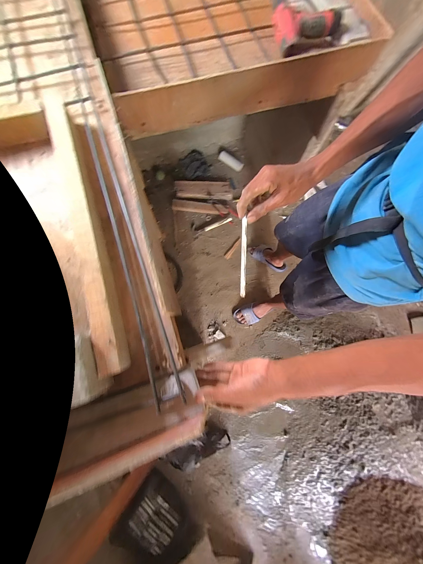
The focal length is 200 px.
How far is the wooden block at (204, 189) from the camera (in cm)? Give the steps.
Edges: (174, 190), (233, 190)
Actual size ≈ 41.0 cm
Size in pixels = 233 − 174 = 59 px
Distance = focal length × actual size / size in pixels = 200 × 41.0 / 59 = 139.0 cm
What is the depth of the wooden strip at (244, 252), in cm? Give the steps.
Edges: (244, 216), (242, 298)
Actual size ≈ 15.2 cm
Size in pixels = √((244 − 242)² + (298 − 216)²) = 82 px
Distance = focal length × actual size / size in pixels = 200 × 15.2 / 82 = 37.1 cm
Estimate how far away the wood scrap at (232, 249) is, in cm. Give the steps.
Edges: (240, 239), (224, 258)
Actual size ≈ 16.7 cm
Size in pixels = √((240 − 224)² + (258 − 239)²) = 25 px
Distance = focal length × actual size / size in pixels = 200 × 16.7 / 25 = 133.6 cm
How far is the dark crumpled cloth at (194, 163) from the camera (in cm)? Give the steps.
Edges: (177, 166), (210, 166)
Actual size ≈ 23.0 cm
Size in pixels = 210 − 177 = 33 px
Distance = focal length × actual size / size in pixels = 200 × 23.0 / 33 = 139.4 cm
